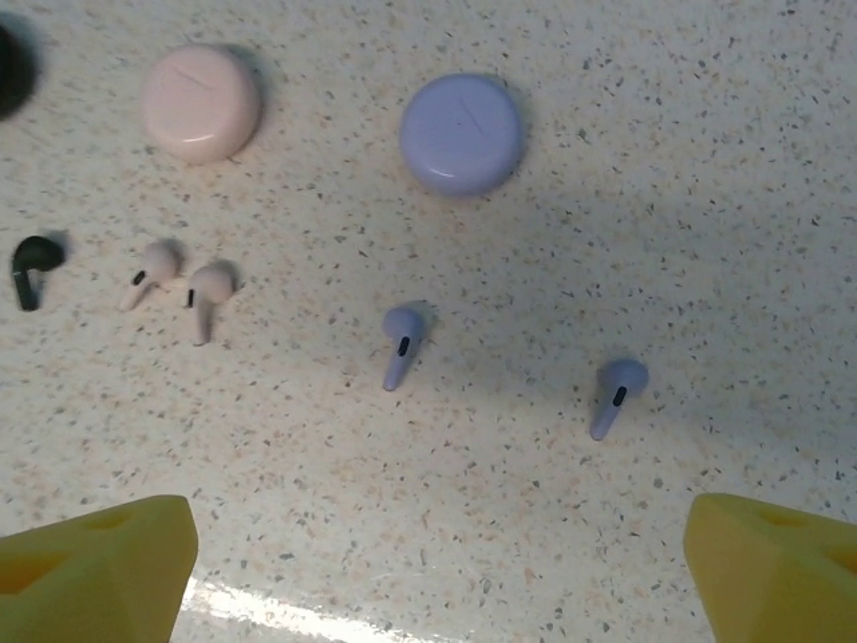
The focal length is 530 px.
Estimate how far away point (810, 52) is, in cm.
21.6
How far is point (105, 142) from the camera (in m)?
0.234
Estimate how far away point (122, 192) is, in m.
0.231
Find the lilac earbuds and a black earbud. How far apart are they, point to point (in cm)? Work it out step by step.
Lilac earbuds: at (401, 336), depth ≈ 20.5 cm
Black earbud: at (34, 265), depth ≈ 22.2 cm
Gap in the image plane ≈ 16.1 cm
Depth gap = 22.2 - 20.5 = 1.7 cm
Straight-line distance = √(gap in the image plane² + depth gap²) = √(16.1² + 1.7²) = 16.2 cm
